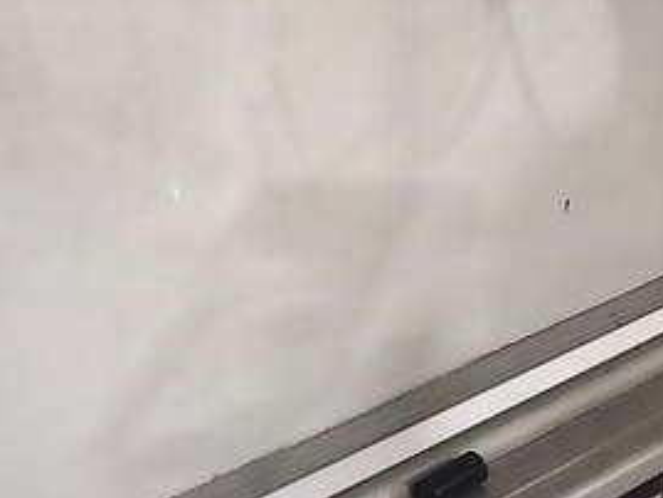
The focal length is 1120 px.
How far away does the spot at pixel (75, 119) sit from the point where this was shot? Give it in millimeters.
Looks like 349 millimeters.
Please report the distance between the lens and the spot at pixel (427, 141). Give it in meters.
The depth is 0.424 meters.
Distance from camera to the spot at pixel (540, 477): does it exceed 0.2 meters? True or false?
True
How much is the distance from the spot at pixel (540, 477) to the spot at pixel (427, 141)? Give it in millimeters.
I'd say 166 millimeters.
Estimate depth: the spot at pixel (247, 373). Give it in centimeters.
About 42.5 centimeters.
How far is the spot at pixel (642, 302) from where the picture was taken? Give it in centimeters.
It's about 53.7 centimeters away.
